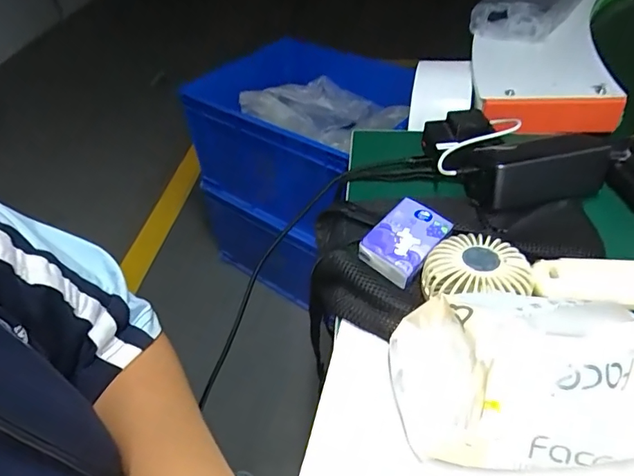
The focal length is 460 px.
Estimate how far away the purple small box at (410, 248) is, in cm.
42.1
